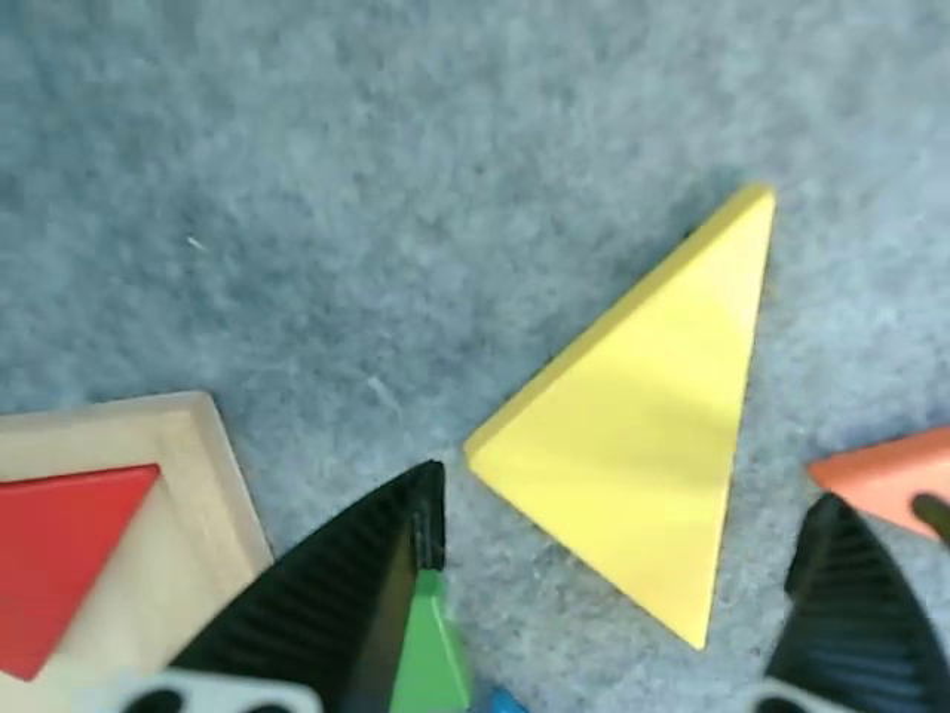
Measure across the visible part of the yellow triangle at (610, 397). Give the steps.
Actual size ~ 3.9 cm
Edge pixels: (526, 384), (739, 418)
Apparent size = sqrt((739 - 526)**2 + (418 - 384)**2) = 216 px
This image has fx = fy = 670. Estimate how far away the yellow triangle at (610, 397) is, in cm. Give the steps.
Depth = focal length * actual size / apparent size = 670 * 3.9 / 216 = 12.1 cm
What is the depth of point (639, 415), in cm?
12.2
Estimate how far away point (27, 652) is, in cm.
14.5
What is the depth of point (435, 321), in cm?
12.3
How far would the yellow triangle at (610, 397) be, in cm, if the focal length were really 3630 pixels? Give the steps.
Depth = focal length * actual size / apparent size = 3630 * 3.9 / 216 = 65.5 cm
